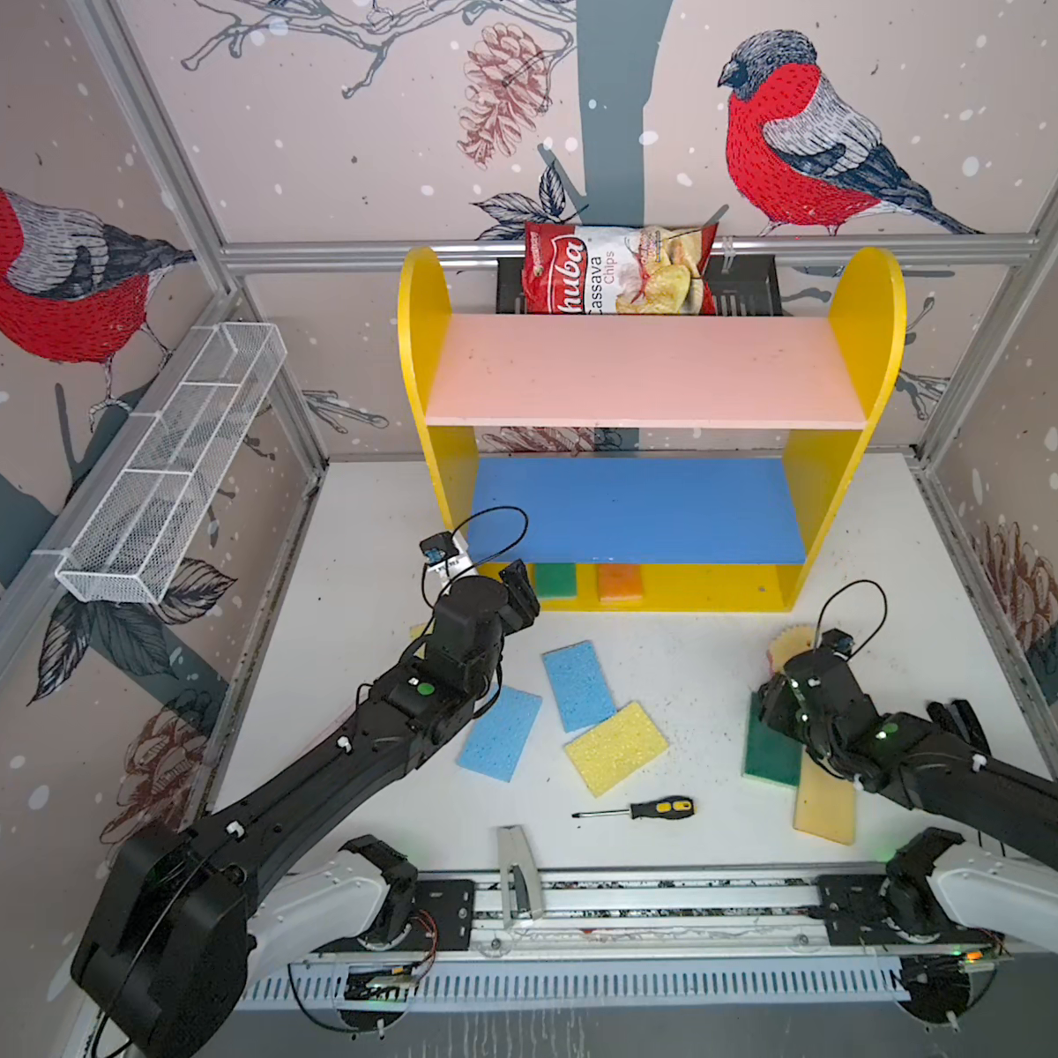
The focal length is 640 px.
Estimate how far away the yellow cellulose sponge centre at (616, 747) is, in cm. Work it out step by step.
Physical size ≈ 12.0 cm
Edge pixels: (579, 772), (653, 722)
Apparent size = √((653 - 579)² + (772 - 722)²) = 89 px
Distance = focal length · physical size / apparent size = 640 · 12.0 / 89 = 86.3 cm
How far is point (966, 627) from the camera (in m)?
1.008
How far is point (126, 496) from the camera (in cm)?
73.0
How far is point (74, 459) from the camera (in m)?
0.712
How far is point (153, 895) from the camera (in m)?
0.441
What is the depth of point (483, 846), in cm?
79.7
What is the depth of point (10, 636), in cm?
58.3
